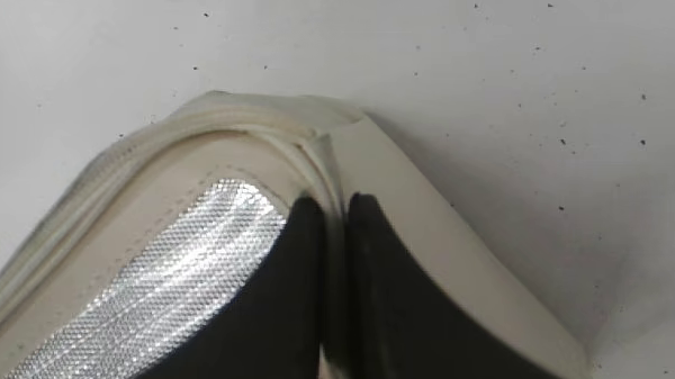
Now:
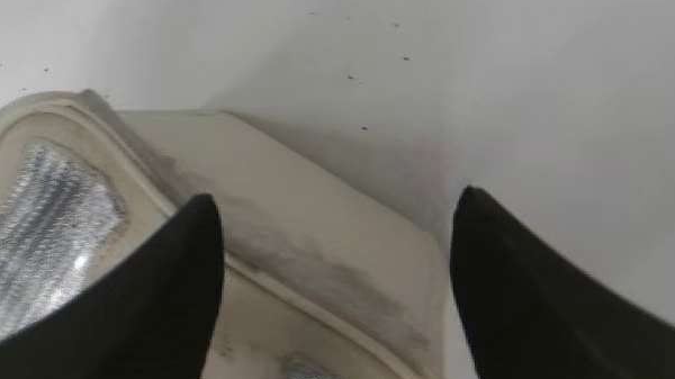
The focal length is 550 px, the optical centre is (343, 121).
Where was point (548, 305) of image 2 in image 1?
on the gripper
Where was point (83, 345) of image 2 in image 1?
on the gripper
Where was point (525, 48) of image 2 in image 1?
out of view
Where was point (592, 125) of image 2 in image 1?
out of view
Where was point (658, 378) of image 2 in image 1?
on the gripper
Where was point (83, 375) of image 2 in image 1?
on the gripper
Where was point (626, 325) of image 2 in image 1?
on the gripper
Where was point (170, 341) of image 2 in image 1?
on the gripper
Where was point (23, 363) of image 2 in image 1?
on the gripper
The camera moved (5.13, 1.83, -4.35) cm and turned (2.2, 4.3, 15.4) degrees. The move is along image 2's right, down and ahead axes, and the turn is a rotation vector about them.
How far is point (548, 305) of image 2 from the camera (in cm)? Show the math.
In image 1: it moves with the camera, so can't triangulate
Estimated depth ≈ 7.6 cm
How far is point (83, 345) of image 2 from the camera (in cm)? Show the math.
In image 1: it moves with the camera, so can't triangulate
Estimated depth ≈ 6.8 cm
